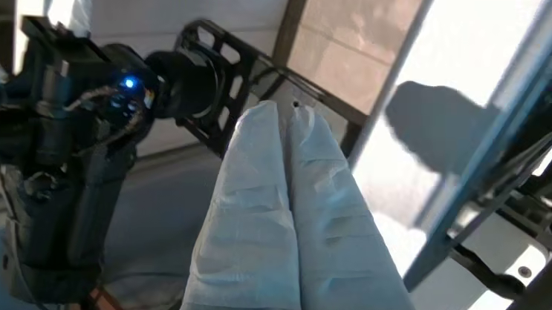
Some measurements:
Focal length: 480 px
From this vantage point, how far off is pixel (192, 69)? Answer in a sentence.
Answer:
Pixel (192, 69) sits 563 millimetres from the camera.
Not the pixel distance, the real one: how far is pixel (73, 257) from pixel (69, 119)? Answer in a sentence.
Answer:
The 3D distance between pixel (73, 257) and pixel (69, 119) comes to 223 millimetres.
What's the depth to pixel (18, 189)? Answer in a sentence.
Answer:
In camera coordinates, pixel (18, 189) has a depth of 488 millimetres.
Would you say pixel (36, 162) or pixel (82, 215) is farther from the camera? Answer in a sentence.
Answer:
When pixel (36, 162) and pixel (82, 215) are compared by camera distance, the farther is pixel (82, 215).
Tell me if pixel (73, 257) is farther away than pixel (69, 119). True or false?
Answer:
True
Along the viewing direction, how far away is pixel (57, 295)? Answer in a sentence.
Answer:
By my estimate, pixel (57, 295) is 599 millimetres from the camera.
